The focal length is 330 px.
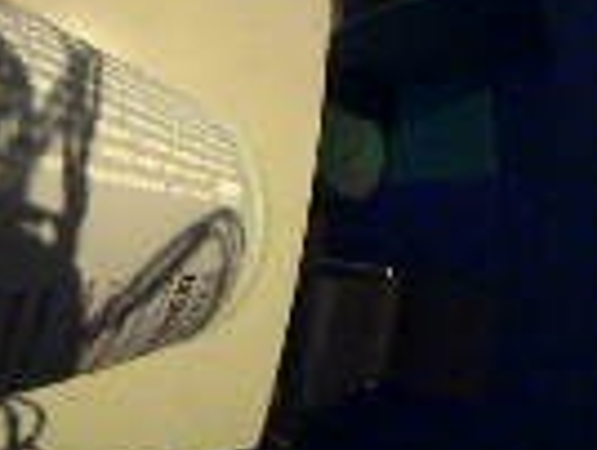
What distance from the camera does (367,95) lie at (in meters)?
1.354

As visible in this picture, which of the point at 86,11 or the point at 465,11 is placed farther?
the point at 465,11

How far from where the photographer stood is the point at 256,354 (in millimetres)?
385

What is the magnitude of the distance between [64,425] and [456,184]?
1320 mm

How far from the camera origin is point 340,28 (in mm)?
956

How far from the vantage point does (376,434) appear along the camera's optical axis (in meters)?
1.314

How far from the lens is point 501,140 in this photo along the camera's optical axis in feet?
3.637

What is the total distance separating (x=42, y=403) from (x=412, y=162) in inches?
55.29

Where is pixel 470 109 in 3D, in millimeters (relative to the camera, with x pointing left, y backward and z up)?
(-672, -1194, 412)

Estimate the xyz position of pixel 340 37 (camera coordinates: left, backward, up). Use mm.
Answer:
(-163, -1000, 598)

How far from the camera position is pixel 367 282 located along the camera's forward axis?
112.0cm

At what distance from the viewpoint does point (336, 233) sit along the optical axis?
1.640m

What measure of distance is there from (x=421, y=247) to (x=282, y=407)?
0.986m

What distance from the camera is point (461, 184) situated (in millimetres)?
1219

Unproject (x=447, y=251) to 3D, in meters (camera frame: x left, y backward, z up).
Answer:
(-0.557, -1.237, -0.106)

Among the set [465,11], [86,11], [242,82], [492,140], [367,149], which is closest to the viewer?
[86,11]

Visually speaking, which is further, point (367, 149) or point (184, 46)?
point (367, 149)

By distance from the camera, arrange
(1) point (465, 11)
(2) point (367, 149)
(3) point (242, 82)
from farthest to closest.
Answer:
1. (2) point (367, 149)
2. (1) point (465, 11)
3. (3) point (242, 82)

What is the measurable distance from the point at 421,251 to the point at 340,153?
1.619 ft

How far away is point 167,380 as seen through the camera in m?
0.306

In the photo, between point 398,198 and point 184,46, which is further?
point 398,198

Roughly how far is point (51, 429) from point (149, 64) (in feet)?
1.196

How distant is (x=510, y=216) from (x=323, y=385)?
811 millimetres
